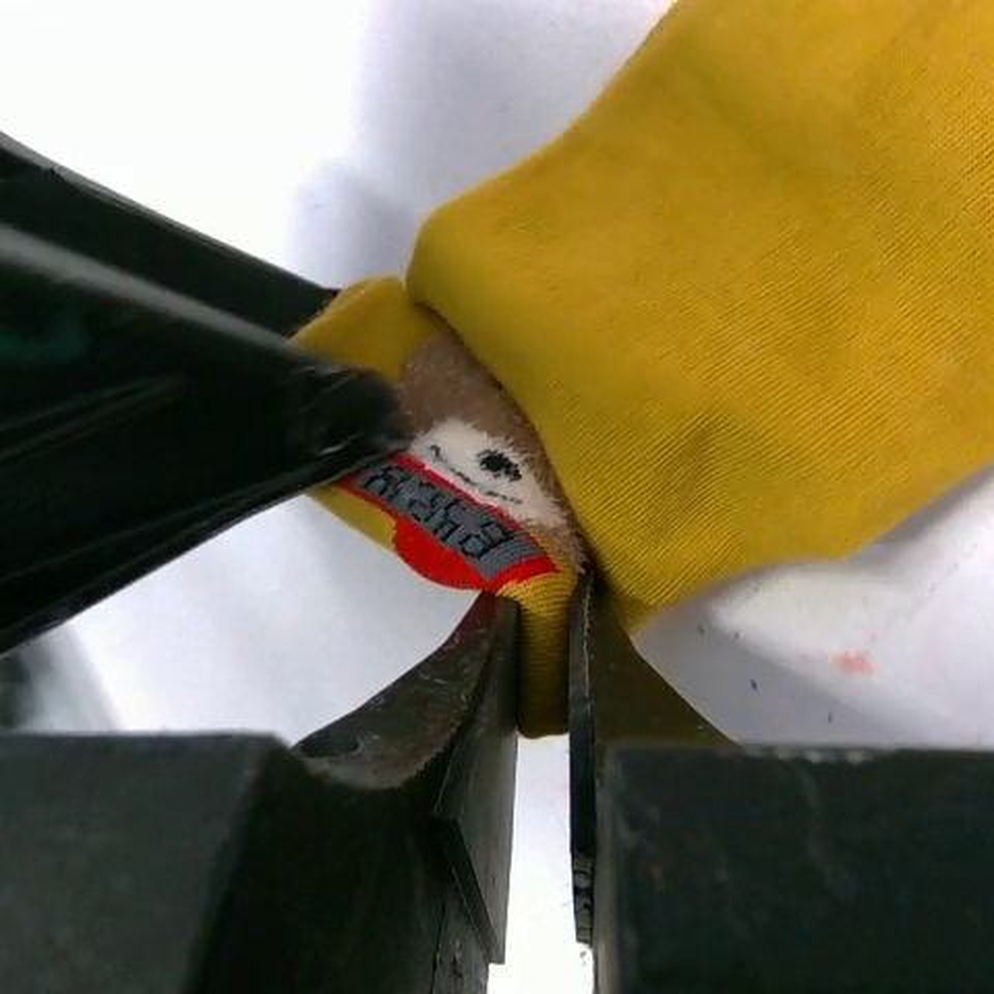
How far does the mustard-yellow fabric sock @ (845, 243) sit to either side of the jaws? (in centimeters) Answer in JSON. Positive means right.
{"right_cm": 4.2}
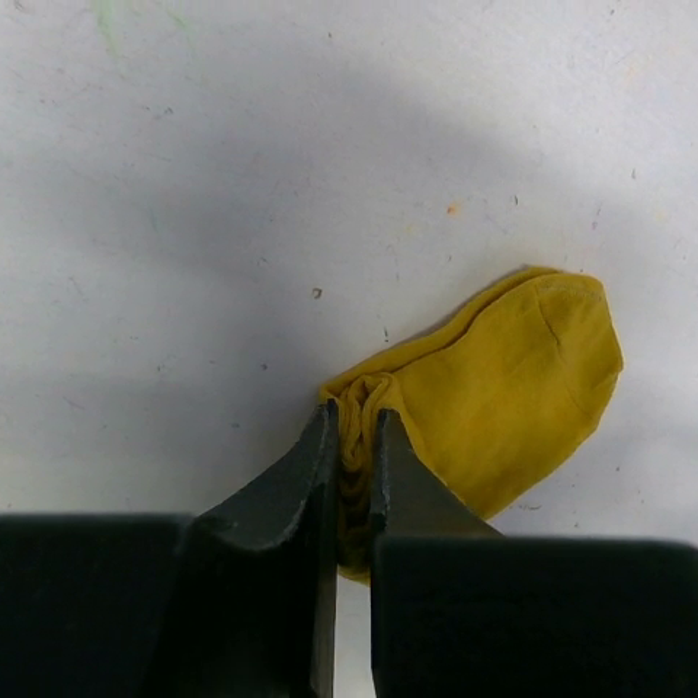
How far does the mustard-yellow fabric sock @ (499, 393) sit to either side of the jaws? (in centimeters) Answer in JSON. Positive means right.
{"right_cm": 4.1}
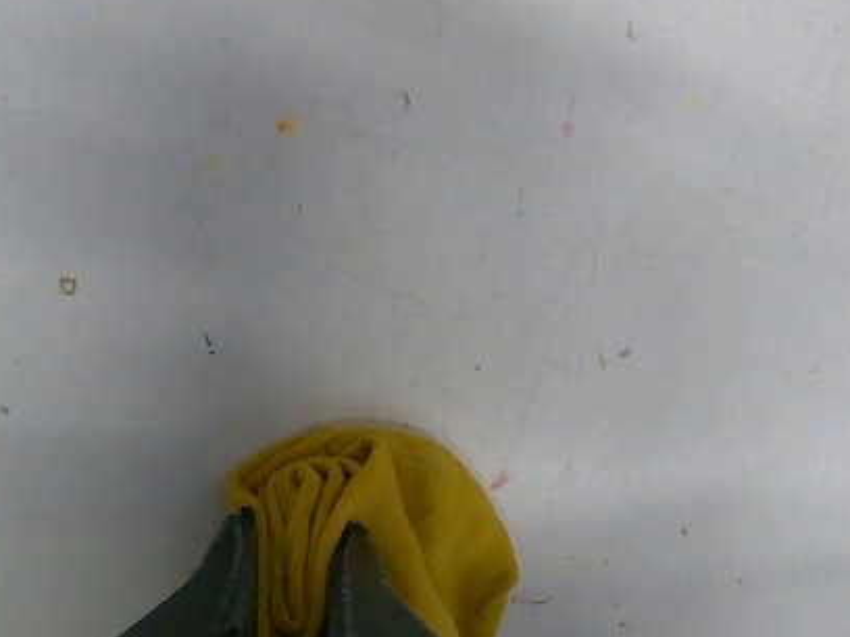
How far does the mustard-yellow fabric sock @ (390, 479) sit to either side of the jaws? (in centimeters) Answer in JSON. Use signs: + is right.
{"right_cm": 1.6}
